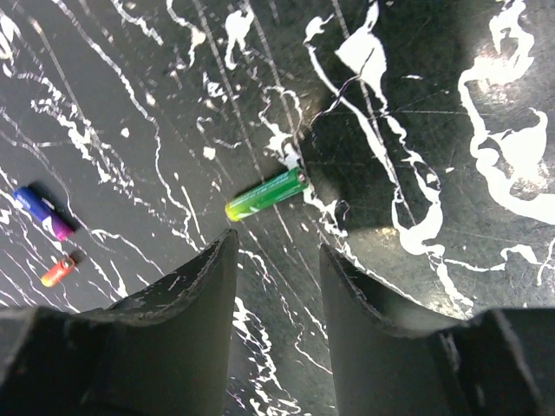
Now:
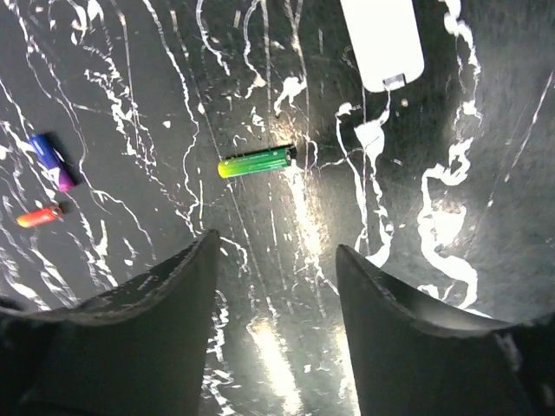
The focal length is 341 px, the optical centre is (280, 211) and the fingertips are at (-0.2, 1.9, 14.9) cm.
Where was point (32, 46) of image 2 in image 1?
out of view
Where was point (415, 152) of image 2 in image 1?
[436, 52]
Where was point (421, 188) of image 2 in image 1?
[463, 103]
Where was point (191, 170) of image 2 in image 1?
[168, 178]
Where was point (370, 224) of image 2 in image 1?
[403, 180]
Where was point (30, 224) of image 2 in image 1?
[52, 281]
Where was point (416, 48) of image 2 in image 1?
out of view
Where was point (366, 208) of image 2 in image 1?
[390, 159]
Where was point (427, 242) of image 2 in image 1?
[495, 182]
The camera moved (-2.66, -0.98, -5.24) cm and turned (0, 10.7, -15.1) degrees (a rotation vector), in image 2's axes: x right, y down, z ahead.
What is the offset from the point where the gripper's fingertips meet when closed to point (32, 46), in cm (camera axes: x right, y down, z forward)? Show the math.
Same point in image 1: out of view, so can't triangulate
Estimated depth: about 21.5 cm
Right of the camera: about -15.9 cm
Down from the camera: about -10.6 cm
From the fingertips = (right, down, depth) - fingertips = (-15.9, -10.6, 21.5) - (-0.2, 1.9, 14.9) = (-15.7, -12.5, 6.6) cm
Between the fingers? no
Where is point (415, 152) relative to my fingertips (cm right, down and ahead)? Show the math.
Same point in image 1: (436, 52)
Lens distortion: small
With the camera's turn undone = (436, 52) rotated by (0, -10.7, 15.1) degrees = (397, 98)
Parallax in y = 98 - 152 = -54 px
Pixels from centre = 98 - 211 = -113 px
Depth = (focal length * move down - pixels from centre * move ahead) / parallax = (341 * (-0.98) - (-113) * (-5.24)) / (-54) = (-334.18 - 592.12) / (-54) = -926.3 / (-54) = 17.2 cm
Right of the camera = (x - centre x) * depth / focal length = (415 - 280) * 17.2 / 341 = 6.8 cm
Down from the camera = (y - centre y) * depth / focal length = (152 - 211) * 17.2 / 341 = -3.0 cm
From the fingertips = (right, down, depth) - fingertips = (6.8, -3.0, 17.2) - (-0.2, 1.9, 14.9) = (7.0, -4.9, 2.3) cm
Between the fingers? no
